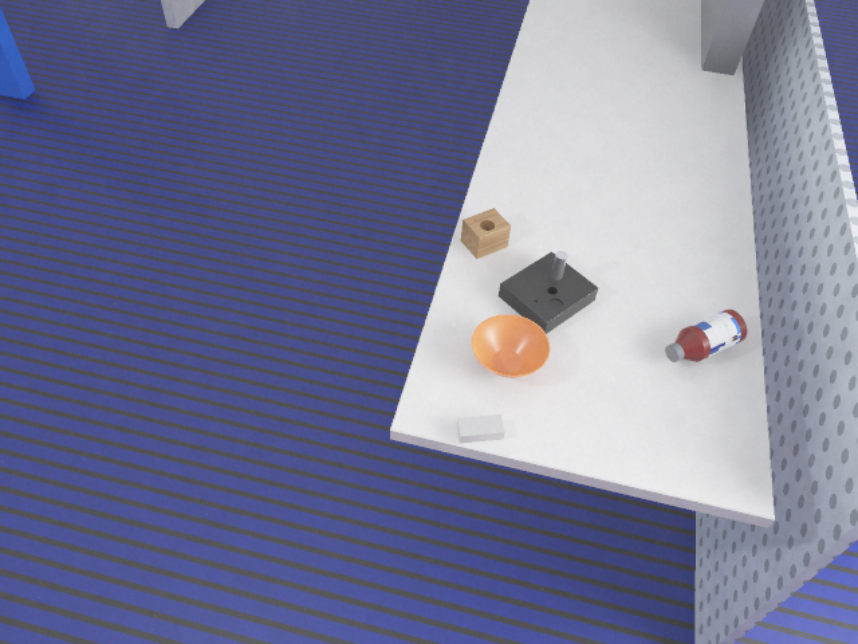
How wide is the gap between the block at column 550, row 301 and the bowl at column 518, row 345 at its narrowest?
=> roughly 31 mm
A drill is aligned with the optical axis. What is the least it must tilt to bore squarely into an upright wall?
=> roughly 50 degrees
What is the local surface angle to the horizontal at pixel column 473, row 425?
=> roughly 0 degrees
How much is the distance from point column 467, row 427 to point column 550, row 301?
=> roughly 296 mm
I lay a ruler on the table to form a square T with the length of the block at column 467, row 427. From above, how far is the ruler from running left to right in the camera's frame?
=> roughly 80 degrees
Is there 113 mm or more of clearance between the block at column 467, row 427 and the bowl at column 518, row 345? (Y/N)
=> N
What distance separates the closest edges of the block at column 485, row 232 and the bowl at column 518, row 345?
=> roughly 180 mm
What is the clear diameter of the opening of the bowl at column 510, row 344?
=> roughly 124 mm
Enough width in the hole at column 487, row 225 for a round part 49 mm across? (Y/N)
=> N
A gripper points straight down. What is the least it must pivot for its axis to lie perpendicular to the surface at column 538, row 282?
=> roughly 0 degrees
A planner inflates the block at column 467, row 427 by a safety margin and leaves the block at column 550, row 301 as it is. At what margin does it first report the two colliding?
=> roughly 197 mm
